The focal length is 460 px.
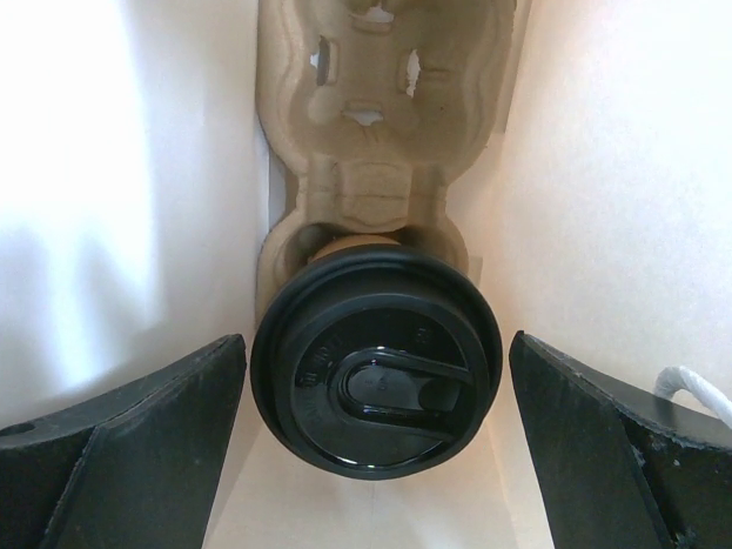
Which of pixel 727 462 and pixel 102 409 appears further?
pixel 102 409

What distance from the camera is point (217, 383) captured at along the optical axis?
124 mm

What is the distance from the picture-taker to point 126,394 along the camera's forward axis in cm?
9.2

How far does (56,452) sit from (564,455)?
0.320 feet

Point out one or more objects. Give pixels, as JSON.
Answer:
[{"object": "takeout coffee", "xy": [375, 359]}, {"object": "paper bag", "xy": [593, 171]}, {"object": "pulp carrier", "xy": [370, 100]}]

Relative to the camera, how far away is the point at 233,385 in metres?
0.136

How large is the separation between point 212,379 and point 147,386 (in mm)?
24

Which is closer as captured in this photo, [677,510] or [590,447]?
[677,510]

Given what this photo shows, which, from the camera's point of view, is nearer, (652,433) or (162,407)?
(652,433)

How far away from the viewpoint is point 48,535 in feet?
0.213

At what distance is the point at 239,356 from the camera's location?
143 mm

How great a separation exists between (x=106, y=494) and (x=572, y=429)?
9.0cm

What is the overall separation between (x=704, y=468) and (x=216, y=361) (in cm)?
10.6

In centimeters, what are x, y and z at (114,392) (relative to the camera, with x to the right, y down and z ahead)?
(-5.1, 2.4, 9.5)

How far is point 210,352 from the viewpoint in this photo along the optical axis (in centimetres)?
12.2

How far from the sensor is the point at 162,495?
0.093 m

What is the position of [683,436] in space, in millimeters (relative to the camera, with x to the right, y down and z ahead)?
(46, 23, 64)

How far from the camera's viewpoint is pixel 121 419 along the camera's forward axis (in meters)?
0.080
